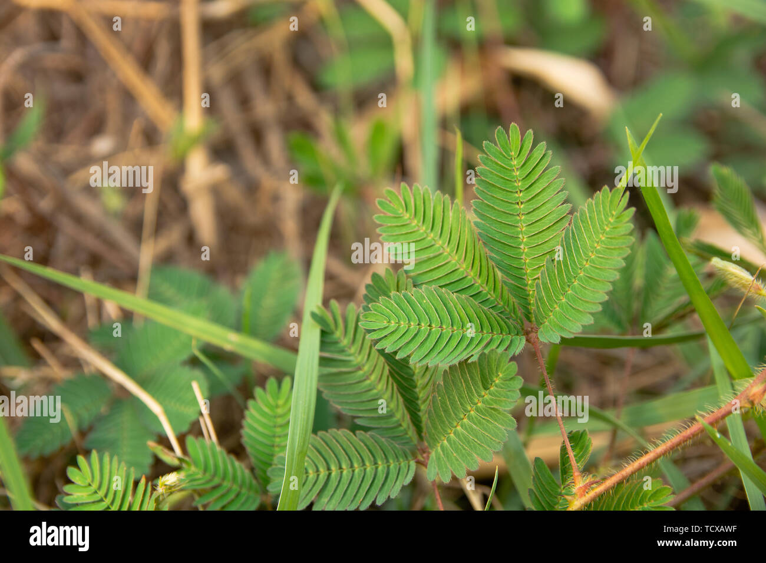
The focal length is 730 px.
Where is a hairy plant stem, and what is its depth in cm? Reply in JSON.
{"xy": [558, 416], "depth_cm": 16.5}
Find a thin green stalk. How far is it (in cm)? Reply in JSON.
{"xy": [306, 367], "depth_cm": 18.7}
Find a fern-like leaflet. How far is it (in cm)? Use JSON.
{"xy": [519, 209], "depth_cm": 17.1}
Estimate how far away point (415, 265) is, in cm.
17.4
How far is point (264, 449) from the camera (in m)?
0.191
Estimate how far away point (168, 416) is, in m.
0.213
